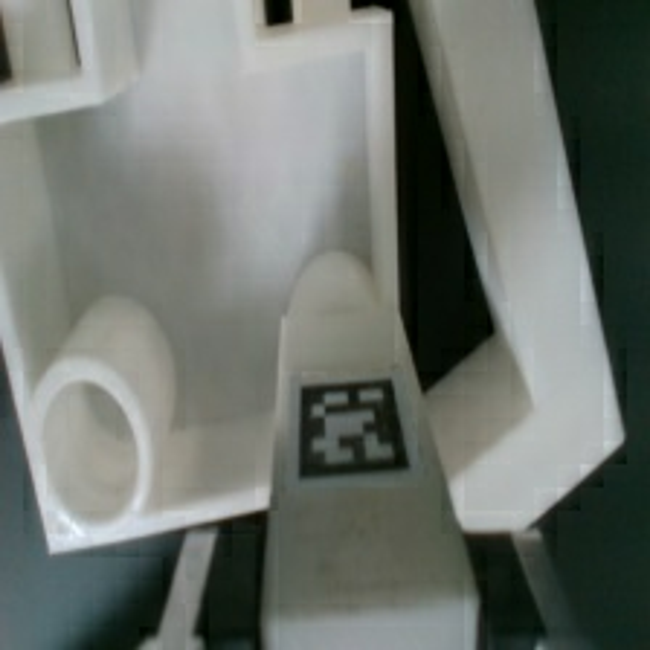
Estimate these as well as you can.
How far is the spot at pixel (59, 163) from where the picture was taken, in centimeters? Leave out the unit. 13.3
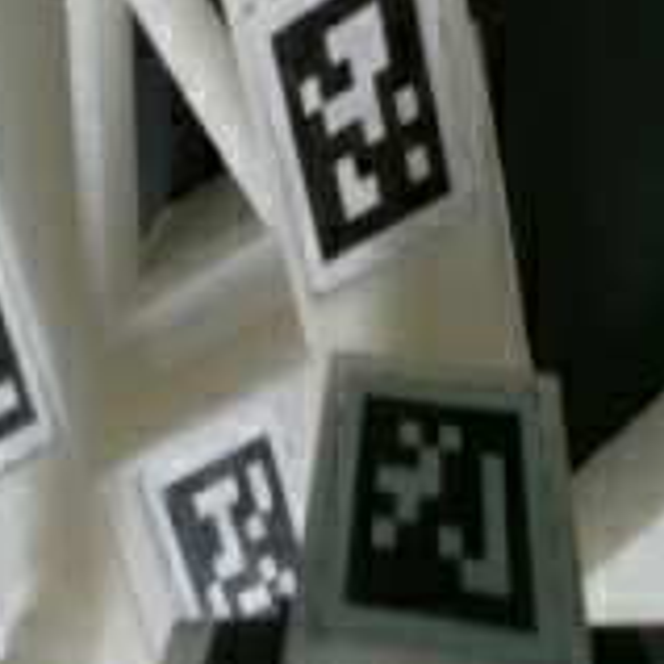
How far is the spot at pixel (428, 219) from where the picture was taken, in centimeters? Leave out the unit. 10.5
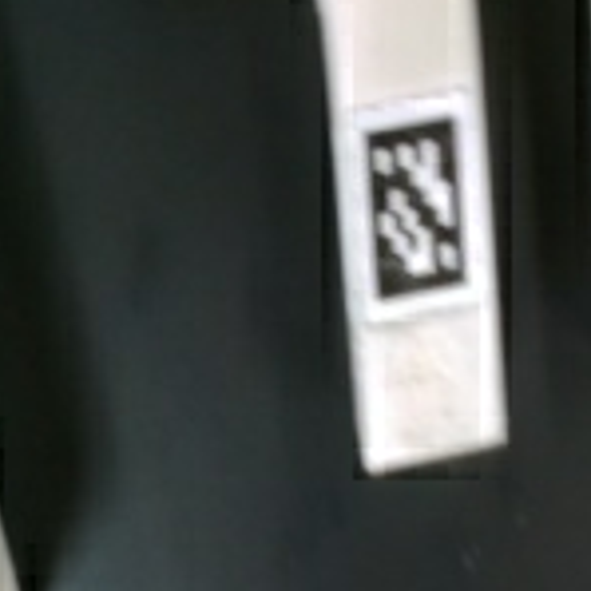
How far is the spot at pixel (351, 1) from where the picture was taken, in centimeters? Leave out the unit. 12.9
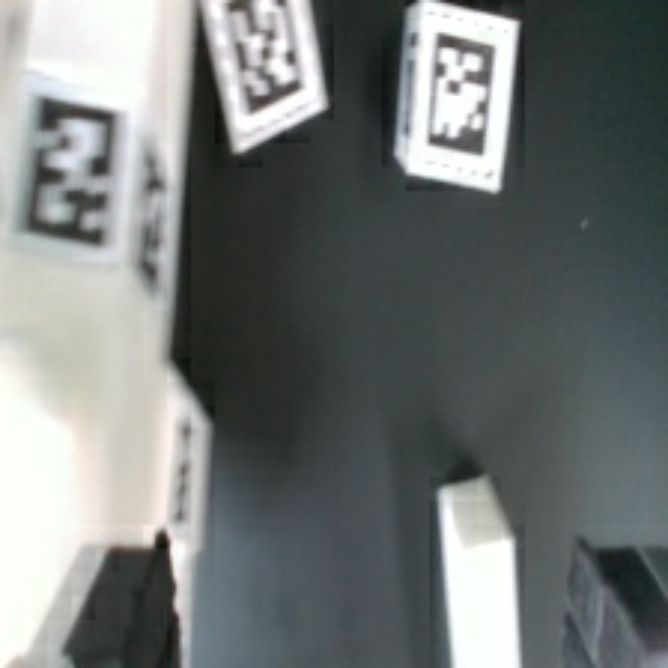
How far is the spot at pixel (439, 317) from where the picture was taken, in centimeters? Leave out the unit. 19.9
